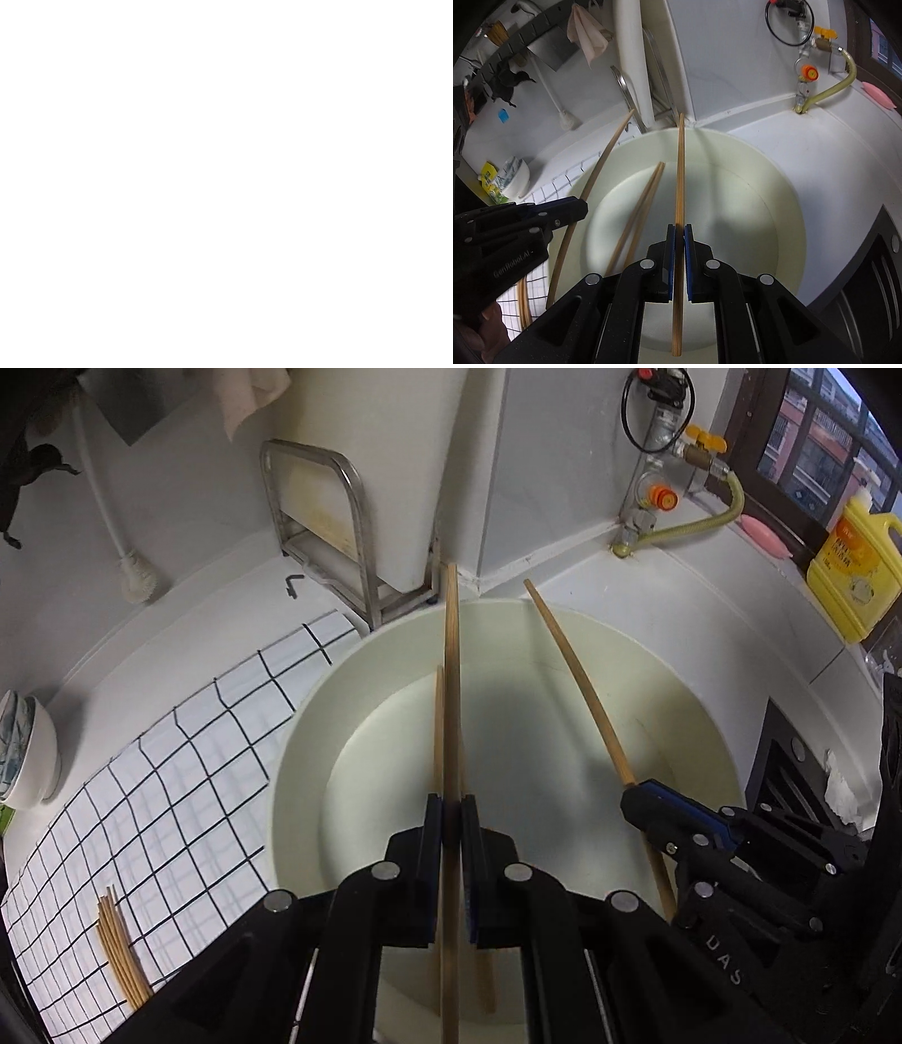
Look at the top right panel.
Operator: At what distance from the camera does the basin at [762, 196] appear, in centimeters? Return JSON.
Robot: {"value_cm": 20.1}
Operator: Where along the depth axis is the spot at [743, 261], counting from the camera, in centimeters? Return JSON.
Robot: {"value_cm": 16.8}
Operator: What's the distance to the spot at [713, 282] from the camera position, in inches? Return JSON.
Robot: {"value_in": 2.9}
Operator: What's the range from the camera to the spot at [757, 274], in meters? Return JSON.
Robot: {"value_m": 0.157}
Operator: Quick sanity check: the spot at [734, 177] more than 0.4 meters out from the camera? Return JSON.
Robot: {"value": false}
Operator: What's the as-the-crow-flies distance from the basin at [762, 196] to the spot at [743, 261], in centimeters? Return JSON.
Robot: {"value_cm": 8.6}
